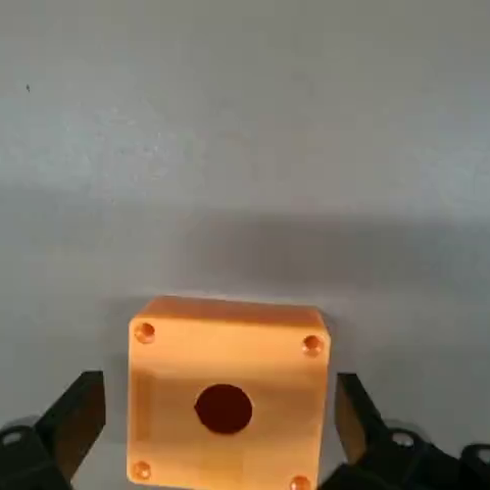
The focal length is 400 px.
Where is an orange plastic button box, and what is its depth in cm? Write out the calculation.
Location: (227, 388)
Edge pixels: (128, 389), (324, 401)
Size in the image = √((324 - 128)² + (401 - 389)²) = 196 px
True size ≈ 7.5 cm
Distance from the camera = focal length × true size / size in the image = 400 × 7.5 / 196 = 15.3 cm
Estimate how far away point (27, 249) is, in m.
0.179
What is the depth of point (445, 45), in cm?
16.3
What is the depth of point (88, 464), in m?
0.192
